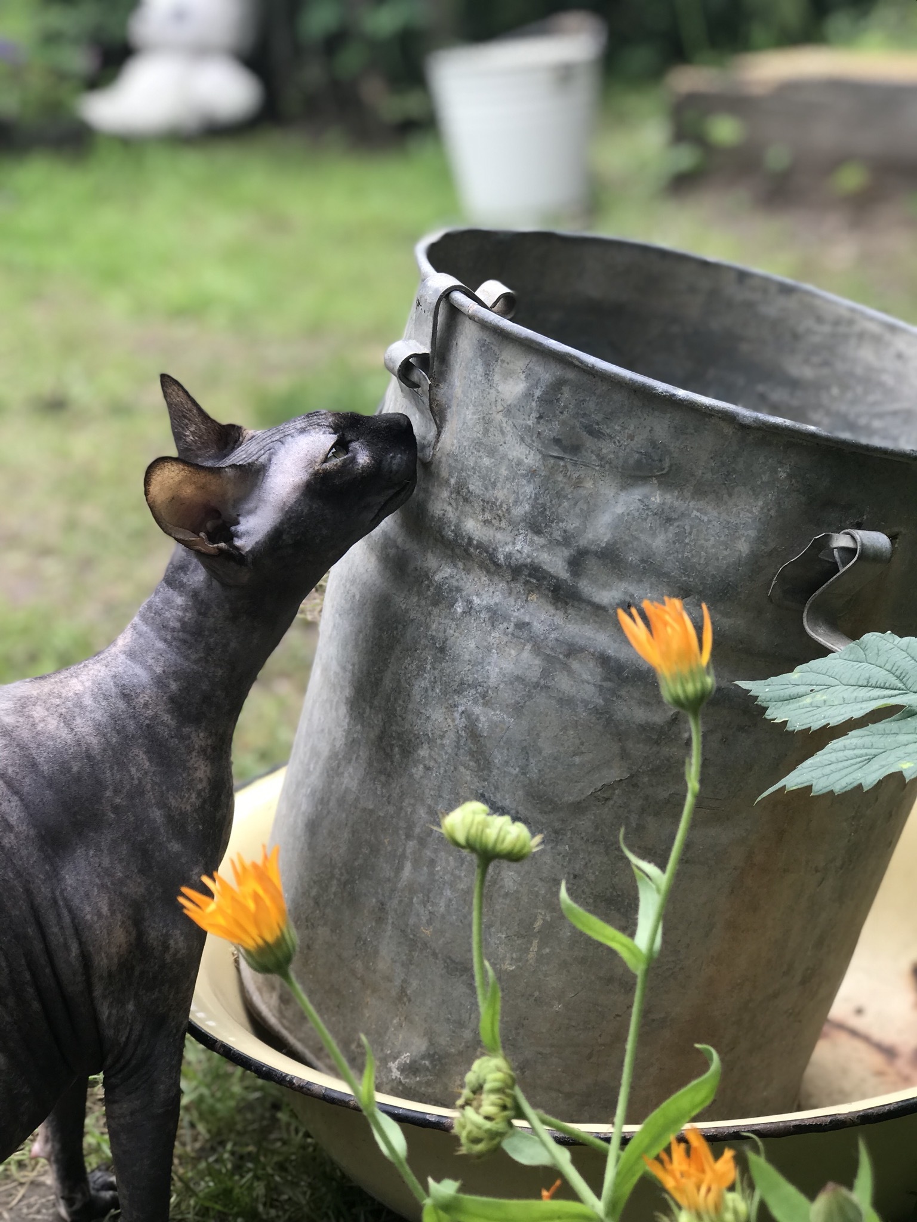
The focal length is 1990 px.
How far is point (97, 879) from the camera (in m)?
0.833
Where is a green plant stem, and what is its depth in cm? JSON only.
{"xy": [646, 972], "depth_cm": 67.8}
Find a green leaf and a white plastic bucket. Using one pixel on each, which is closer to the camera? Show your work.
Green leaf: pixel (646, 901), depth ≈ 69.7 cm
White plastic bucket: pixel (520, 121), depth ≈ 300.3 cm
Comparison: 69.7 < 300.3
Answer: green leaf
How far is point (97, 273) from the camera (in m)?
2.723
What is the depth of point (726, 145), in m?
3.070
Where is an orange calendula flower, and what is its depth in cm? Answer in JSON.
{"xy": [247, 912], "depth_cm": 65.6}
